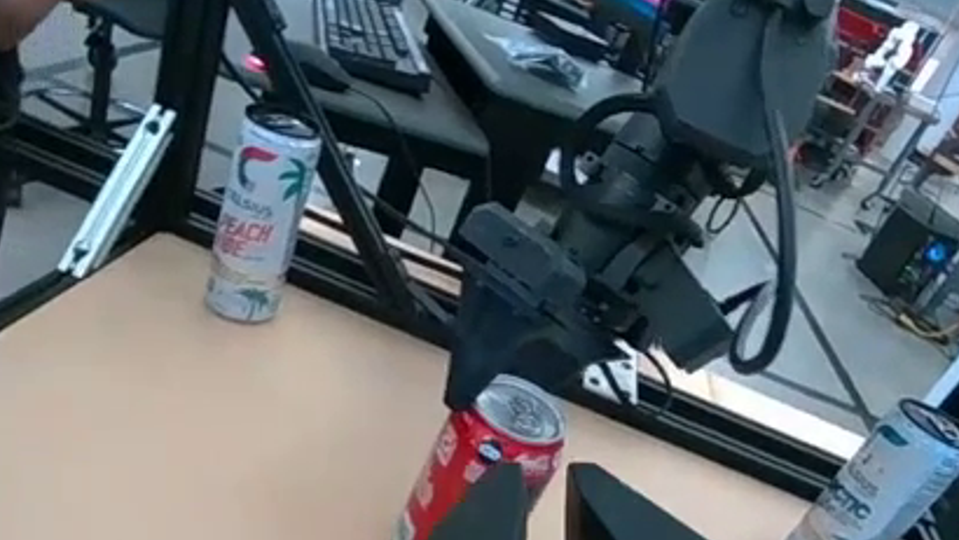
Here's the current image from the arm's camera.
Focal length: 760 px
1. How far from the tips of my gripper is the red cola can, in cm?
approximately 26.1 cm
